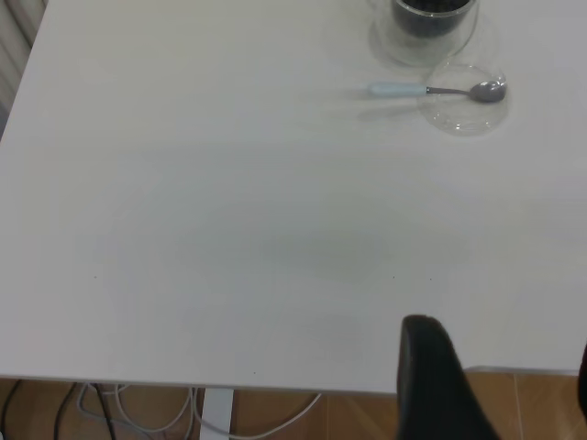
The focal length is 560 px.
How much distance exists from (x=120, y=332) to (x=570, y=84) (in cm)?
49.2

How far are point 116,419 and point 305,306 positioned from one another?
88.2cm

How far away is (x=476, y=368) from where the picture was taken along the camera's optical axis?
45.6cm

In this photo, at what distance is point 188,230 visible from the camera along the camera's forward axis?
51.3 cm

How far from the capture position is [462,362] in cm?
45.8

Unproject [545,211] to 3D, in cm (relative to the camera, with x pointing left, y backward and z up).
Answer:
(-22.3, -51.5, 1.4)

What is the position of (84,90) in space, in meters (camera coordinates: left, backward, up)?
(0.220, -0.581, 0.140)

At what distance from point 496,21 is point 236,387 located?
0.465 m

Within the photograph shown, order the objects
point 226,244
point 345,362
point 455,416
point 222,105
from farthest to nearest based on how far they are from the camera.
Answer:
point 222,105
point 226,244
point 345,362
point 455,416

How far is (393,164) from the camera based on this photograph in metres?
0.539

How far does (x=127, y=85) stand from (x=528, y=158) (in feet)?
1.332

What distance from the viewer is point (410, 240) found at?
50.5cm

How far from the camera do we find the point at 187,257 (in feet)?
1.647

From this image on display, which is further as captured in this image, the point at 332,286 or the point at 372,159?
the point at 372,159

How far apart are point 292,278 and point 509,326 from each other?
186 millimetres

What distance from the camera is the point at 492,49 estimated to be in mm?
594

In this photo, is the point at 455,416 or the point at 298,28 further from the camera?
the point at 298,28

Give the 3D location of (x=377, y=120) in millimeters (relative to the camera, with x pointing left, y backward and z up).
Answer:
(-77, -561, 106)

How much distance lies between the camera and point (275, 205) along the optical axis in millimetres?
523

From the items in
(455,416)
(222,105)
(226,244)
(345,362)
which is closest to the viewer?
(455,416)

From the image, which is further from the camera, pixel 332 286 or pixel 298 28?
pixel 298 28

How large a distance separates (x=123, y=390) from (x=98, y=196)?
813 mm

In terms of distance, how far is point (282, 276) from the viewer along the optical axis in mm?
493
